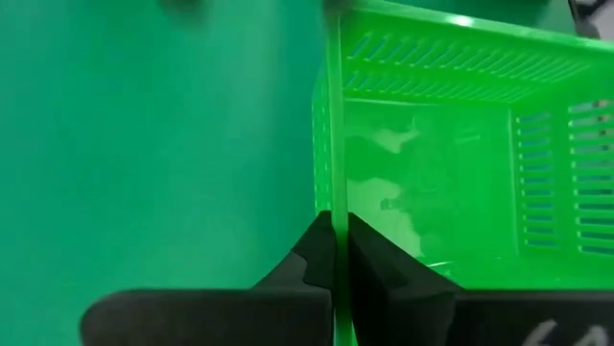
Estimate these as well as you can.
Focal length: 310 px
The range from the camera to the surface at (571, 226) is 18.9 cm.
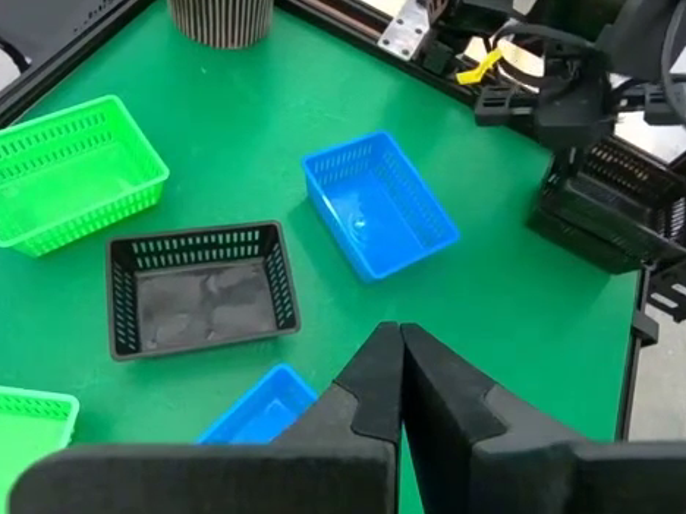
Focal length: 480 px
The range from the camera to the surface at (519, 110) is 45.0 cm.
